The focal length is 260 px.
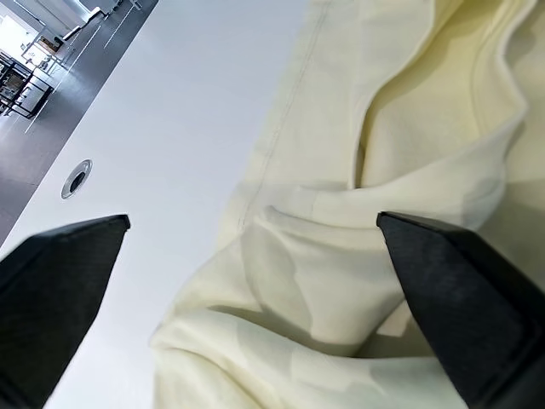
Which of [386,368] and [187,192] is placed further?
[187,192]

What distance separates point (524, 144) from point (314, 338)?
0.115 metres

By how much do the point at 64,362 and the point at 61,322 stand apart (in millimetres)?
10

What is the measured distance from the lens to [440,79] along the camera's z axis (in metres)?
0.136

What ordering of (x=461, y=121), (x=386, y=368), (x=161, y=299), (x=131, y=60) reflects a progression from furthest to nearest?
(x=131, y=60) > (x=161, y=299) > (x=461, y=121) > (x=386, y=368)

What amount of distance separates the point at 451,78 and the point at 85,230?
0.175 meters

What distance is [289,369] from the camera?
3.98 inches

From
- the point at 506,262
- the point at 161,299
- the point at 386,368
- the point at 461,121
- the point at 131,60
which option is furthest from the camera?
the point at 131,60

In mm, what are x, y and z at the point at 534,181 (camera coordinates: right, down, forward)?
(98, -12, 95)

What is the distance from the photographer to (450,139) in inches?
4.69

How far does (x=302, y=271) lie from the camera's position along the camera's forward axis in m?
0.120

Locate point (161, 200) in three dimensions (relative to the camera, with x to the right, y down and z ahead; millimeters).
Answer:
(-101, -13, 239)

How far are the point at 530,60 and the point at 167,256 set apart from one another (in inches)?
9.37

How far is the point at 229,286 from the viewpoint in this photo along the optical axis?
0.139 metres

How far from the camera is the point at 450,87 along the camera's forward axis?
13.1 cm

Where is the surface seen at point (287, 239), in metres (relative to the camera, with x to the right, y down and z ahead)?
(0.009, 0.012, 0.132)

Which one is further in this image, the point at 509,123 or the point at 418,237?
the point at 509,123

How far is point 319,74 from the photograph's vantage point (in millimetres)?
198

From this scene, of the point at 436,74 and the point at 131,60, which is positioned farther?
the point at 131,60

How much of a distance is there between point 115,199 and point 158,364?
213mm

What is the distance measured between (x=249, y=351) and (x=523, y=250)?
110mm

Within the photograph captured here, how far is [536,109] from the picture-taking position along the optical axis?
0.104 m

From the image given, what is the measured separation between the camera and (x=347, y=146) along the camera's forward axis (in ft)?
0.488
